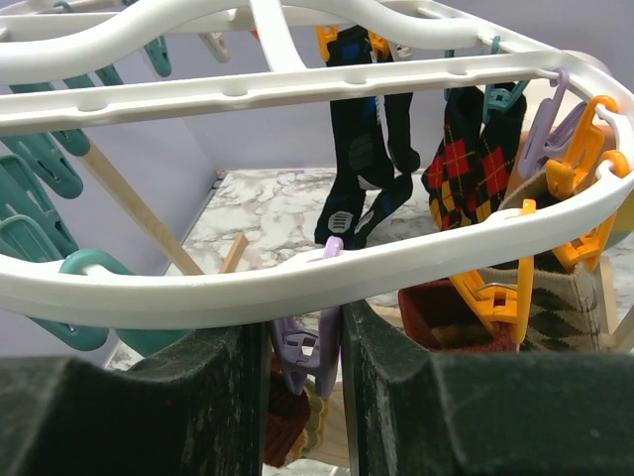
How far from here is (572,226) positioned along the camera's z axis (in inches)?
5.36

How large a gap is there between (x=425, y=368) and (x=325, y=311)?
0.086 m

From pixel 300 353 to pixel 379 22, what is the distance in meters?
0.238

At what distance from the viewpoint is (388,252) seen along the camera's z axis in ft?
0.352

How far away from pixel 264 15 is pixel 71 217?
59.3cm

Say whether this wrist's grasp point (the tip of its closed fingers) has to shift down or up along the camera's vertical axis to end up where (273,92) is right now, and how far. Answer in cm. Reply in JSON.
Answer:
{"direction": "up", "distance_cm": 9.4}

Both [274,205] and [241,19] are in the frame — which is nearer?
[241,19]

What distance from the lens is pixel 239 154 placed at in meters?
0.910

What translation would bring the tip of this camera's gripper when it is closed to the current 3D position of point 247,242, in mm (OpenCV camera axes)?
(-138, -16, 620)

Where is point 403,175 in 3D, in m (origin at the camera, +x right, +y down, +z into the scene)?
(0.121, -0.096, 0.564)

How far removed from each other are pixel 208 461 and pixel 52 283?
0.060 meters

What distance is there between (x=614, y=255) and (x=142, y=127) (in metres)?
0.846

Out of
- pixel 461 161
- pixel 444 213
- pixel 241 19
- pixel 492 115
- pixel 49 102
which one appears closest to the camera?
pixel 49 102

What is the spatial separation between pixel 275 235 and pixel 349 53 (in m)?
0.394

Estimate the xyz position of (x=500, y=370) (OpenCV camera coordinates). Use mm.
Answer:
(15, 11, 32)

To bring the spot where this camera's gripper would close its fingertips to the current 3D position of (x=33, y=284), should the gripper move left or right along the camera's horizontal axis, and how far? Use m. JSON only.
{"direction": "left", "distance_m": 0.065}

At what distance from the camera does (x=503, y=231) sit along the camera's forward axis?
125mm

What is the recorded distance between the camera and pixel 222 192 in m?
0.897

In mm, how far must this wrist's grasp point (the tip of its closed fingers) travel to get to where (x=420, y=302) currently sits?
81

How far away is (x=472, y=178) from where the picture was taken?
374 mm

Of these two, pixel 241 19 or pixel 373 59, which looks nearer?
pixel 241 19

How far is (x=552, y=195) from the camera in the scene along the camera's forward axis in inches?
9.43

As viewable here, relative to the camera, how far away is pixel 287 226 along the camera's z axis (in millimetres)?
770

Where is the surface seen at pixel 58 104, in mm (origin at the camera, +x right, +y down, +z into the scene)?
(-116, -61, 171)

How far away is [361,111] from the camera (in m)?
0.511

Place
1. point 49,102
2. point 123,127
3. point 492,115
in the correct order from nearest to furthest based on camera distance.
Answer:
point 49,102, point 492,115, point 123,127
